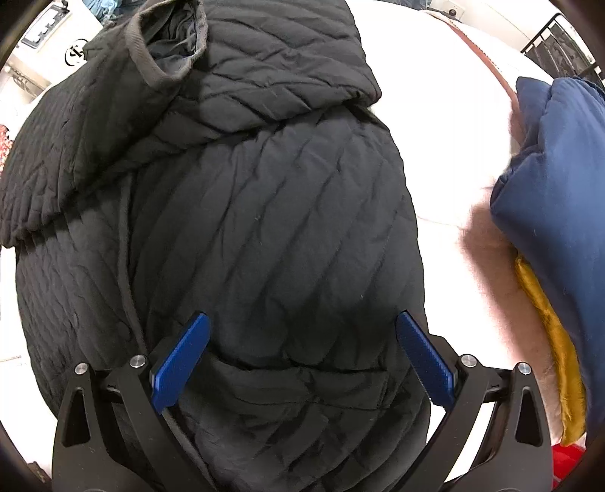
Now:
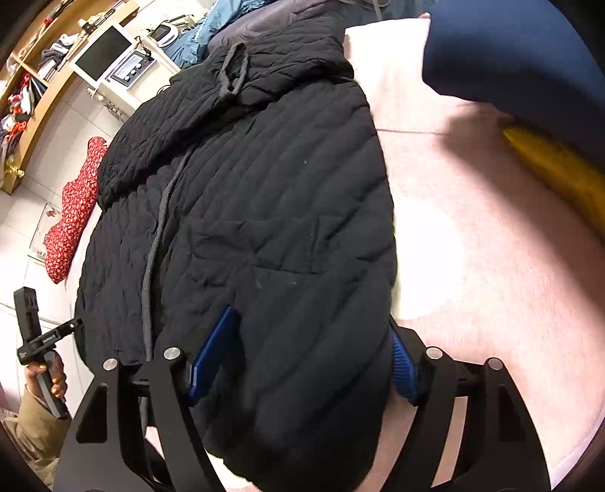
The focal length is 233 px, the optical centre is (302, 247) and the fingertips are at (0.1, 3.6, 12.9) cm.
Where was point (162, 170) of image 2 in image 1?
[89, 217]
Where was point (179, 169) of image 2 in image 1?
[124, 222]
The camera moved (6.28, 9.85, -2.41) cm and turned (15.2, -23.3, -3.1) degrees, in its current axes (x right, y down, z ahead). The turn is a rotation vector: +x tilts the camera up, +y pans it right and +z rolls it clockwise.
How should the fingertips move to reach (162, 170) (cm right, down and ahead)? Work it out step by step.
In image 1: (89, 217)
Lens distortion: significant, but it mostly cancels in the depth
With the camera's turn undone = (89, 217) rotated by (-15.2, 23.3, 3.1) degrees = (222, 273)
Shift in y = 273 - 170 = 103 px
Pixels from centre = 273 - 247 = 26 px
Depth = (focal length · move down - pixels from centre · move ahead) / shift = (233 · 9.85 - 26 · (-2.41)) / 103 = (2295.05 - (-62.66)) / 103 = 2357.71 / 103 = 22.9 cm
Right of the camera ≈ -16.7 cm
Down from the camera ≈ -9.1 cm
Offset = (right, down, depth) - fingertips = (-16.7, -9.1, 22.9) - (0.1, 3.6, 12.9) = (-16.8, -12.7, 10.0) cm
Between the fingers? no
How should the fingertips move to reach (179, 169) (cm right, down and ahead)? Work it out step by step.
In image 1: (124, 222)
Lens distortion: significant, but it mostly cancels in the depth
With the camera's turn undone = (124, 222) rotated by (-15.2, 23.3, 3.1) degrees = (243, 278)
Shift in y = 278 - 169 = 109 px
Pixels from centre = 278 - 247 = 31 px
Depth = (focal length · move down - pixels from centre · move ahead) / shift = (233 · 9.85 - 31 · (-2.41)) / 109 = (2295.05 - (-74.71)) / 109 = 2369.76 / 109 = 21.7 cm
Right of the camera ≈ -13.4 cm
Down from the camera ≈ -8.5 cm
Offset = (right, down, depth) - fingertips = (-13.4, -8.5, 21.7) - (0.1, 3.6, 12.9) = (-13.5, -12.1, 8.8) cm
Between the fingers? no
